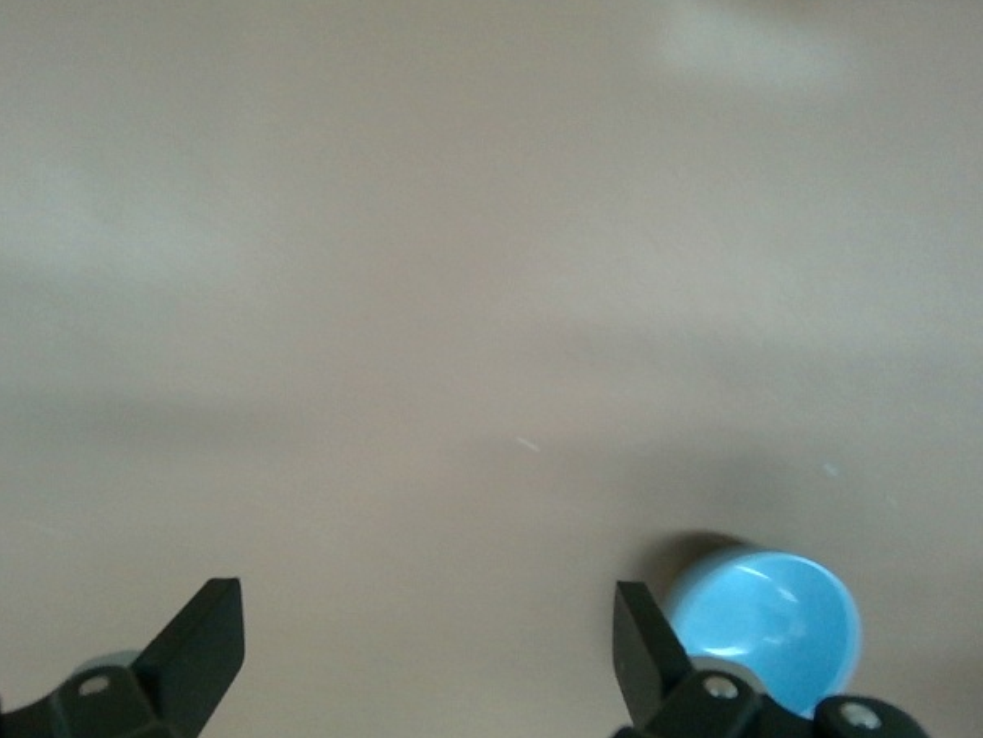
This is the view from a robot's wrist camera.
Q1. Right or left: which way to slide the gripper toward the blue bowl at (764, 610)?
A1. right

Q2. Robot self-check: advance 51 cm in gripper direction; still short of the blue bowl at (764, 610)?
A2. nope

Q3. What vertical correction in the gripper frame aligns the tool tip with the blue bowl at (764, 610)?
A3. down 13.3 cm

